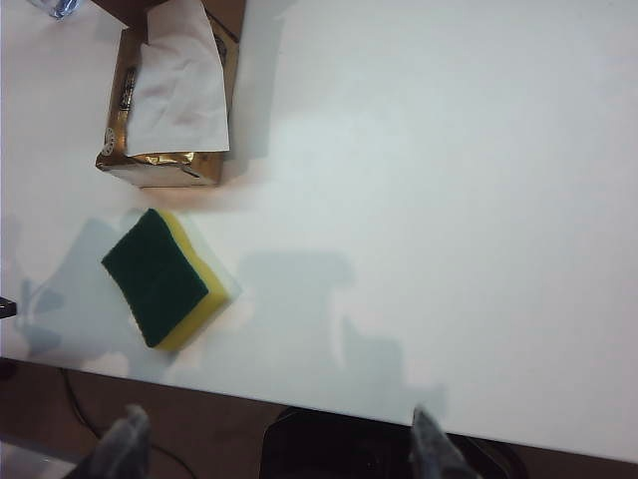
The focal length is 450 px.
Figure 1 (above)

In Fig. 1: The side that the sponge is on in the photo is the left.
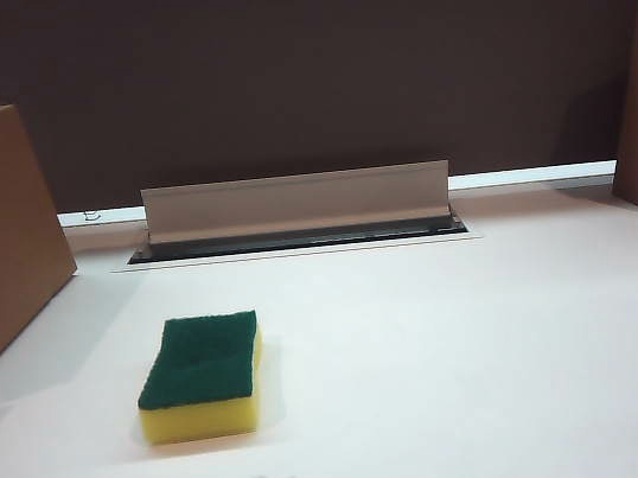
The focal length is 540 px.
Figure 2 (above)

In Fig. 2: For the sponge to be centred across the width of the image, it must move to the right.
